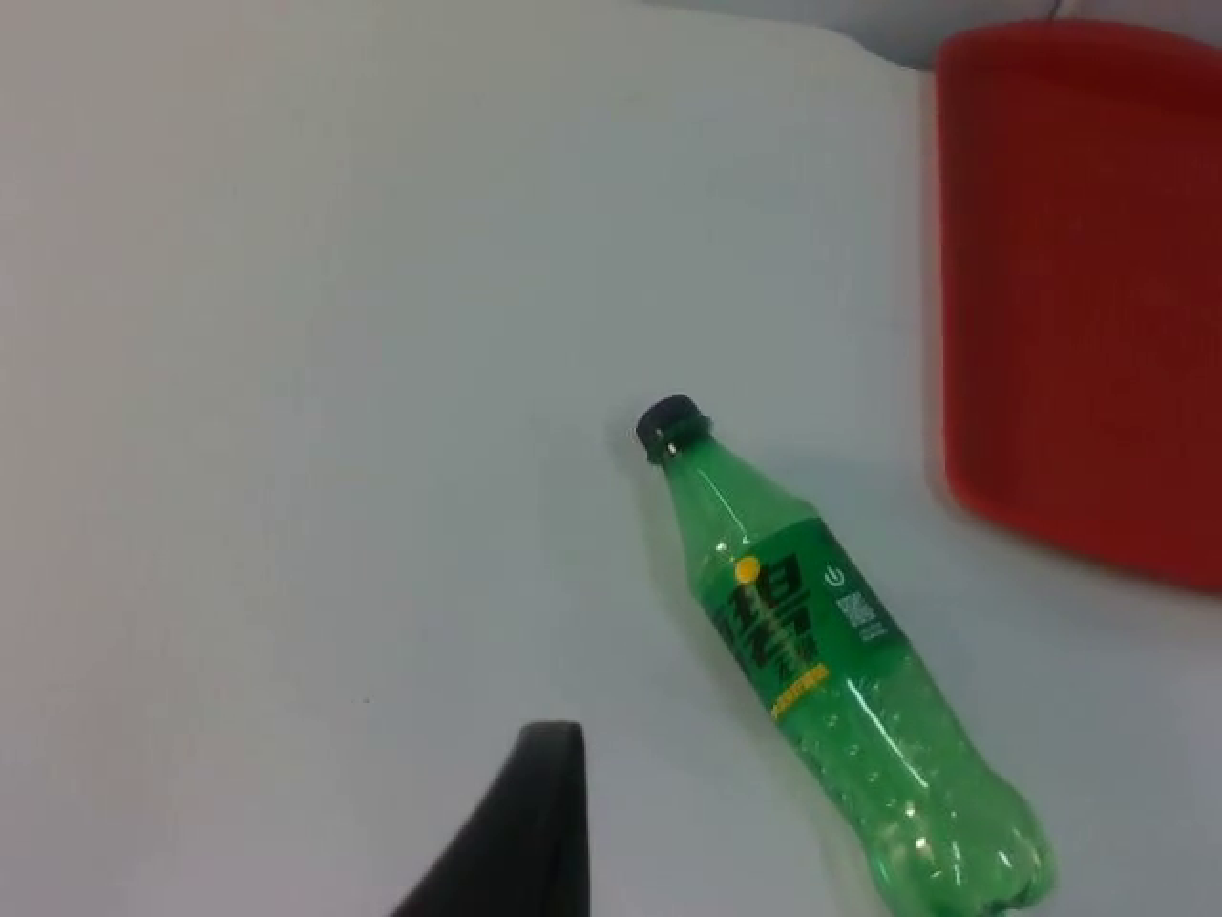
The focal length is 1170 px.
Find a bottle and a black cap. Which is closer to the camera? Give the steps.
Bottle: pixel (957, 849), depth ≈ 41.2 cm
Black cap: pixel (673, 421), depth ≈ 49.8 cm
Depths: 41.2 < 49.8
Answer: bottle
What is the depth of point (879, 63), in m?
0.700
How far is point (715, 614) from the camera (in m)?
0.465
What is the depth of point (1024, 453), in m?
0.559
